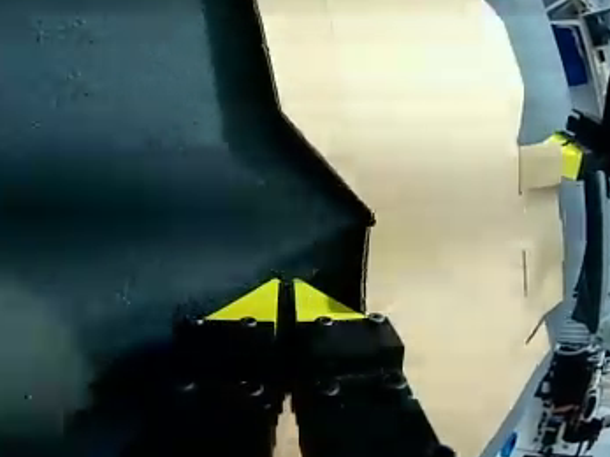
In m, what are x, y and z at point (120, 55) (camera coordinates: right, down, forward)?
(-0.046, -0.041, 0.077)

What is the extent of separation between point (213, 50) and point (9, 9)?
0.194ft

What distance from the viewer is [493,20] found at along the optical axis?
232 mm

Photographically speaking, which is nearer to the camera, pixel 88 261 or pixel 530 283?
pixel 88 261

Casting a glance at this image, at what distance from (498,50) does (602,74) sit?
4.460 m

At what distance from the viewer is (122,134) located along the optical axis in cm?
7.9

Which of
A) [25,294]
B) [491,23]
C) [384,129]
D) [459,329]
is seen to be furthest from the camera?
[491,23]

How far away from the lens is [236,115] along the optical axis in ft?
0.327

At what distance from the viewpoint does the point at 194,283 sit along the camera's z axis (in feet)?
0.306

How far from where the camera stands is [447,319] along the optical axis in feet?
0.580

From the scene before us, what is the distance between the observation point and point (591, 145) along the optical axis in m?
0.271

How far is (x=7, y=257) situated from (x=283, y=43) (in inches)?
3.93

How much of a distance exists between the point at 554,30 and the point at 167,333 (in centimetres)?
462.0

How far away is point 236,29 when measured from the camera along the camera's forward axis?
0.323 feet

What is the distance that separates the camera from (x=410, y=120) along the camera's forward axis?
0.495 ft

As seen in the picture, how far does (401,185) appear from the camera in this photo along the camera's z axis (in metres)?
0.147

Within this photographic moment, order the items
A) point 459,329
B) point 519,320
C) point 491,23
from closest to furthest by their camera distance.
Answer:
1. point 459,329
2. point 491,23
3. point 519,320

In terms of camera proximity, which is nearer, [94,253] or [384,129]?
[94,253]

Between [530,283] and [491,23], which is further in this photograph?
[530,283]

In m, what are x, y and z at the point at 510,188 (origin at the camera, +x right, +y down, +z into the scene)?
(0.146, -0.021, 0.235)

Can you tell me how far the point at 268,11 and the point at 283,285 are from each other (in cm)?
8.6

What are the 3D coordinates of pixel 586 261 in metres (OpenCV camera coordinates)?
(1.055, 0.190, 1.113)

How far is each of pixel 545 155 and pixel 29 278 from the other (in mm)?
302
